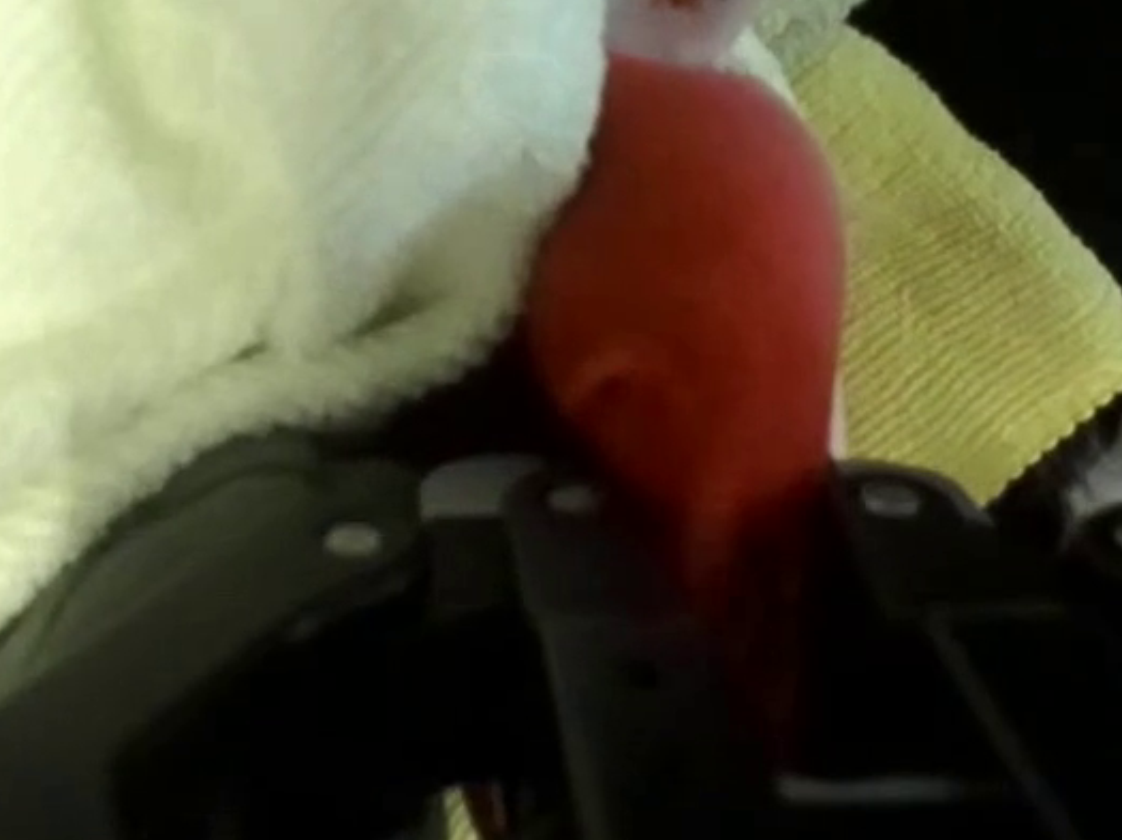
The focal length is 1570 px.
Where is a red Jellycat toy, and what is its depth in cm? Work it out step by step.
Position in the image: (689, 272)
Edge pixels: (539, 380), (833, 401)
Size in pixels = √((833 - 539)² + (401 - 380)²) = 295 px
Real size ≈ 2.5 cm
Distance = focal length · real size / size in pixels = 1570 · 2.5 / 295 = 13.3 cm
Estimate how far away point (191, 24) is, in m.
0.14
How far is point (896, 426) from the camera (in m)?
0.19
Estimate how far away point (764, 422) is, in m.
0.13
